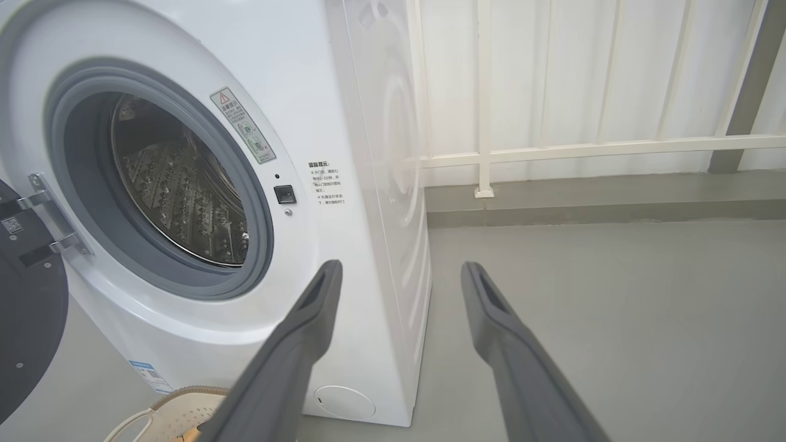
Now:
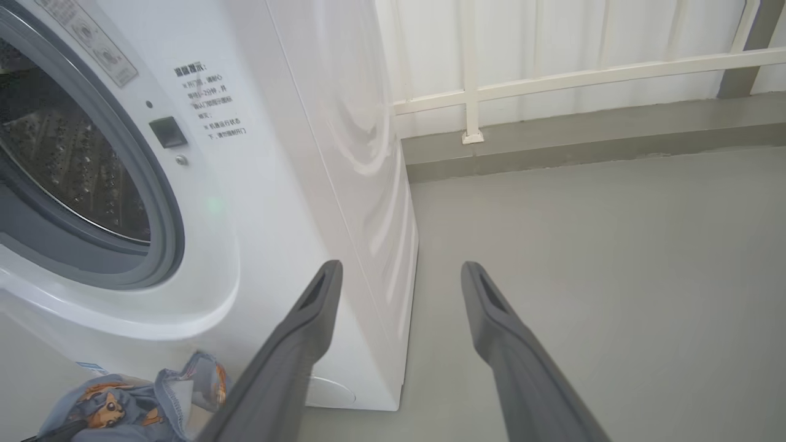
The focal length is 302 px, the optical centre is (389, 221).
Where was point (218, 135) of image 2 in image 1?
[325, 202]
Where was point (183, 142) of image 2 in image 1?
[293, 201]
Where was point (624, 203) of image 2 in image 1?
[617, 262]
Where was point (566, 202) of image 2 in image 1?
[565, 258]
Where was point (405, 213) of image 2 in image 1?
[424, 256]
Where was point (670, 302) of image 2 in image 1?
[651, 353]
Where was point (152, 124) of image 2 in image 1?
[275, 188]
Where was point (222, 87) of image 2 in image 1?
[336, 176]
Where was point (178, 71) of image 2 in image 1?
[310, 164]
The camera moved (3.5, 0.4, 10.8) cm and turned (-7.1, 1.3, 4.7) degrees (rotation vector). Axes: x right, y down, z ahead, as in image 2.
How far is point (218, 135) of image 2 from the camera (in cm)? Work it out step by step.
In image 1: (325, 202)
Lens distortion: small
With the camera's turn undone = (325, 202) rotated by (7.1, -1.3, -4.7) degrees = (314, 170)
Shift in x = 314 - 218 = 96 px
Pixels from centre = 314 - 389 = -75 px
Depth = (focal length * move right - pixels from centre * move ahead) / shift = (302 * 3.5 - (-75) * 10.8) / 96 = (1057 - (-810)) / 96 = 1867 / 96 = 19.4 cm
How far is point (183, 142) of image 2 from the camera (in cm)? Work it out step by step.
In image 1: (293, 201)
Lens distortion: small
With the camera's turn undone = (293, 201) rotated by (7.1, -1.3, -4.7) degrees = (281, 171)
Shift in x = 281 - 183 = 98 px
Pixels from centre = 281 - 389 = -108 px
Depth = (focal length * move right - pixels from centre * move ahead) / shift = (302 * 3.5 - (-108) * 10.8) / 98 = (1057 - (-1166.4)) / 98 = 2223.4 / 98 = 22.7 cm
